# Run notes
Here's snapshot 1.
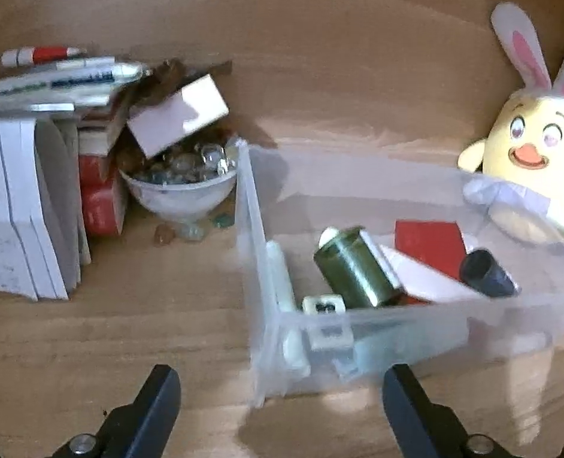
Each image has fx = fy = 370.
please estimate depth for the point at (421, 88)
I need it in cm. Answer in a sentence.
In camera coordinates, the point at (421, 88) has a depth of 37.0cm.
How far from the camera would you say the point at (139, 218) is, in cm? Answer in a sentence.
The distance from the camera to the point at (139, 218) is 31.3cm.
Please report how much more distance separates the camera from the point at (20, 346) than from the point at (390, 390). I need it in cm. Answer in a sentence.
The offset in depth of the point at (20, 346) relative to the point at (390, 390) is 8.9cm.
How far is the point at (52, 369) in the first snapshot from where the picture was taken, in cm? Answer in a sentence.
Along the camera's viewing axis, the point at (52, 369) in the first snapshot is 18.4cm out.
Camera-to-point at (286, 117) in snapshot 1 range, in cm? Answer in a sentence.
From where the picture was taken, the point at (286, 117) in snapshot 1 is about 36.2cm away.
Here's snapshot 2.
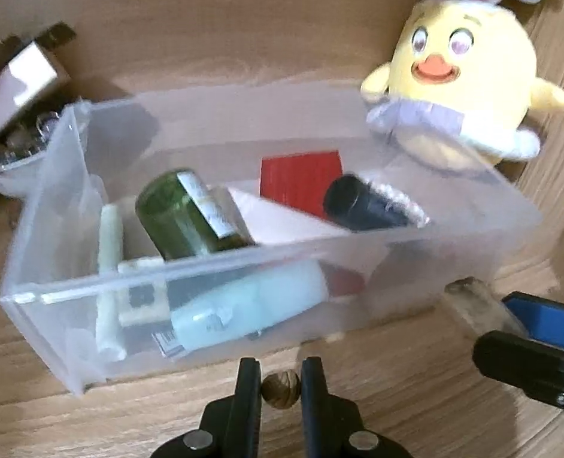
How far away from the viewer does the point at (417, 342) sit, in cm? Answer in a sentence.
From where the picture was taken, the point at (417, 342) is about 19.2cm away.
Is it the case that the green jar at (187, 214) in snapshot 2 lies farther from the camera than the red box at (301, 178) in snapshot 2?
no
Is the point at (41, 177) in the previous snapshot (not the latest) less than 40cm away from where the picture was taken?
yes
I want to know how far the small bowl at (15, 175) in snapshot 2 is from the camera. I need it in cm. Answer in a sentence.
The z-distance from the camera to the small bowl at (15, 175) in snapshot 2 is 20.7cm.
